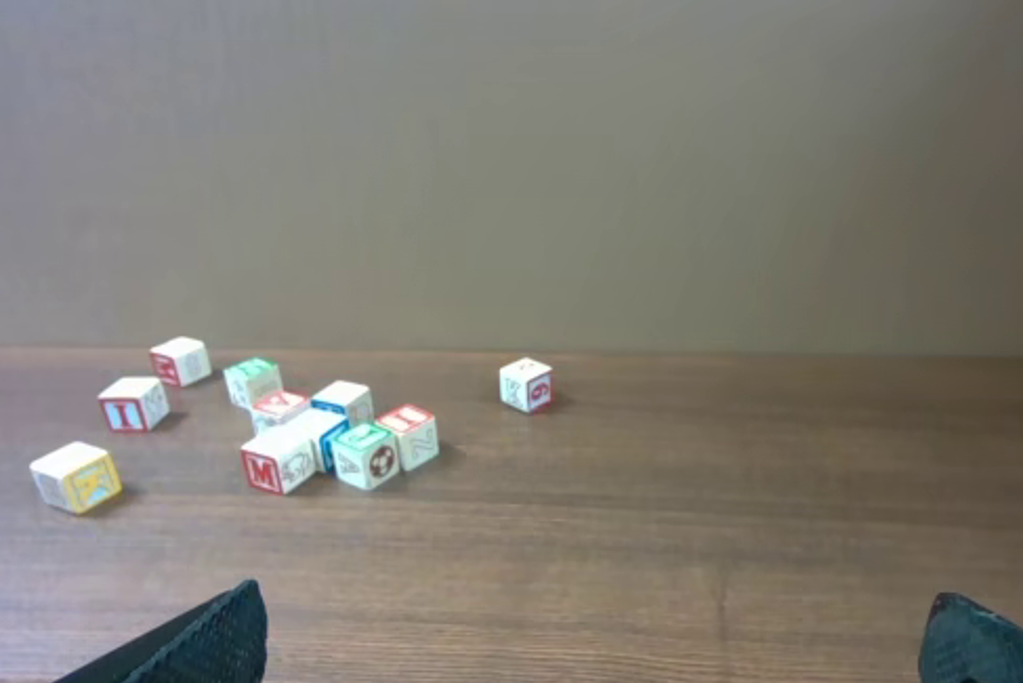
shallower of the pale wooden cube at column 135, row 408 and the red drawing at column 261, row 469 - the red drawing
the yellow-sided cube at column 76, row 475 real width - 1.8 inches
